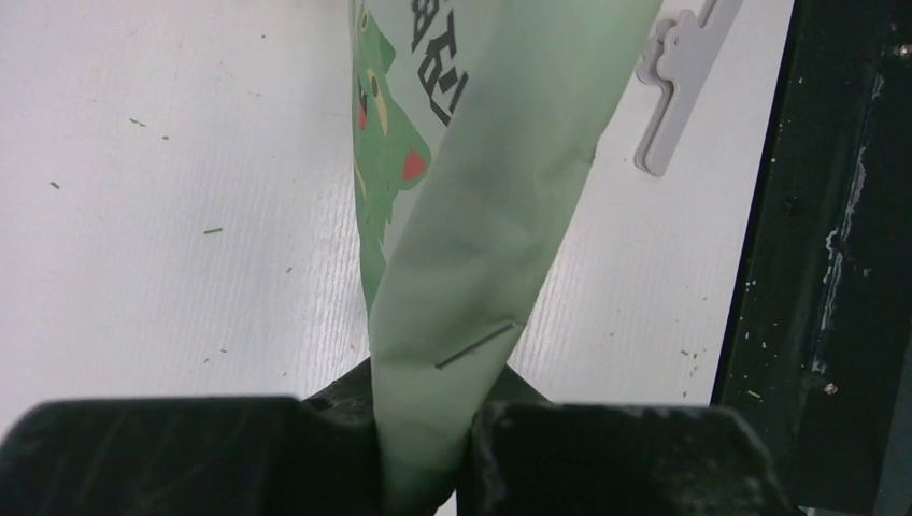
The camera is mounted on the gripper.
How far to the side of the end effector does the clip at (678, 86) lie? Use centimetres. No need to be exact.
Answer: It's 14 cm to the right.
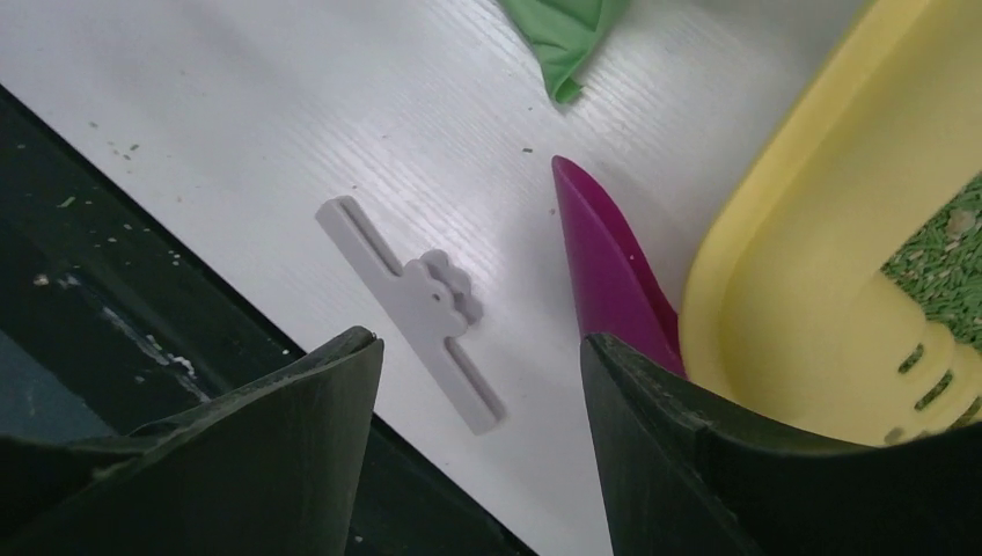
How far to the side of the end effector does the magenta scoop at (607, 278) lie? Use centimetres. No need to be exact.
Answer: It's 5 cm to the right.
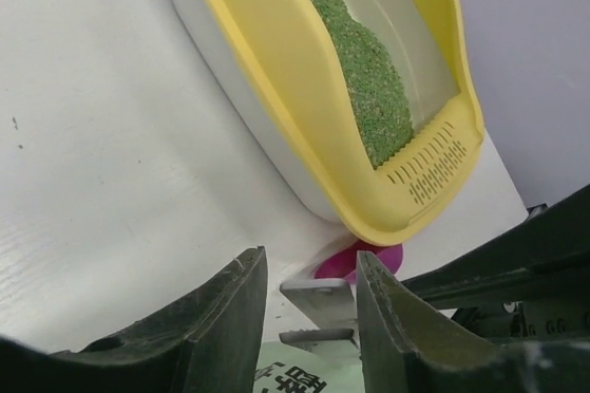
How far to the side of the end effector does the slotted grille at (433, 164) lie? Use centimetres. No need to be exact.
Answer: It's 12 cm to the right.
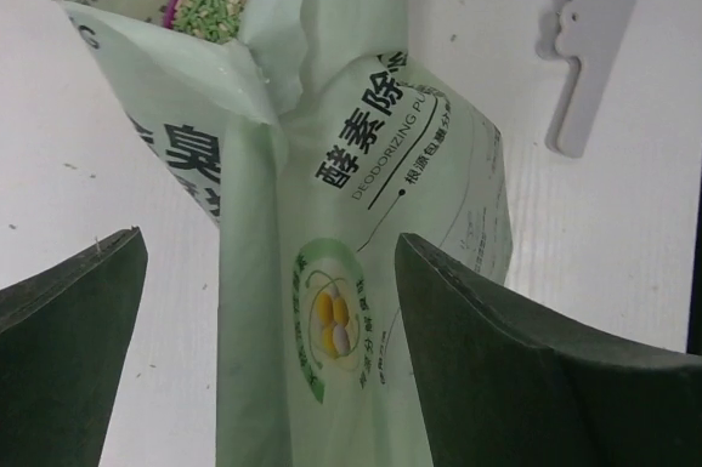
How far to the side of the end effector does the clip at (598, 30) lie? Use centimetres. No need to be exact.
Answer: It's 19 cm to the right.
